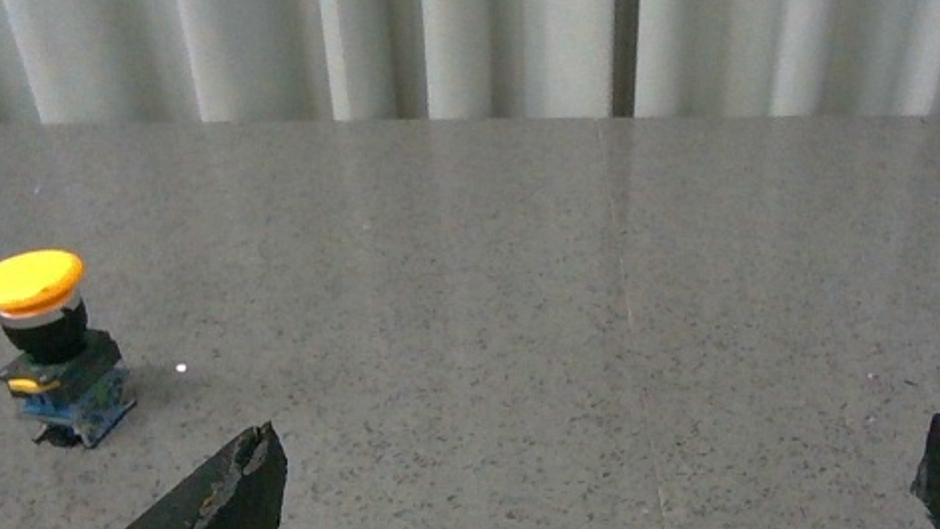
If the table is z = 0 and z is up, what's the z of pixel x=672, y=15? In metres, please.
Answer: Approximately 0.081 m
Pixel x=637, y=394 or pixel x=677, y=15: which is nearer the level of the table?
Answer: Pixel x=637, y=394
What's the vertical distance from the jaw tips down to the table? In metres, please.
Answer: Approximately 0.164 m
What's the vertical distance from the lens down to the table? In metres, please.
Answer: Approximately 0.235 m
